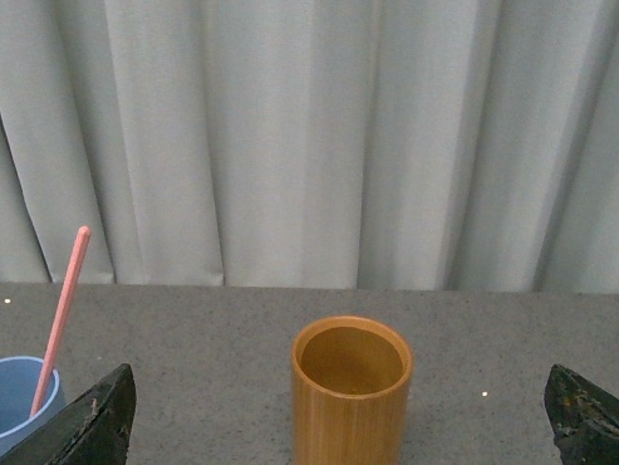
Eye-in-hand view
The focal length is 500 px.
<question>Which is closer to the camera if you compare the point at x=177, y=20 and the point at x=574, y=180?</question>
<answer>the point at x=177, y=20</answer>
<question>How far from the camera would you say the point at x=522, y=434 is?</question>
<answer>~17 inches</answer>
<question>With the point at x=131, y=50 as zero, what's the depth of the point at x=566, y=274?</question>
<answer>~8 inches</answer>
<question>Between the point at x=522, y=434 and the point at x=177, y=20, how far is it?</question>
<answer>~20 inches</answer>
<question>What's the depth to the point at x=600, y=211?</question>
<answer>~25 inches</answer>
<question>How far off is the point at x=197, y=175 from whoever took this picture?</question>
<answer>~22 inches</answer>
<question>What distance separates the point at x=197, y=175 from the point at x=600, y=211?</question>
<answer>~19 inches</answer>
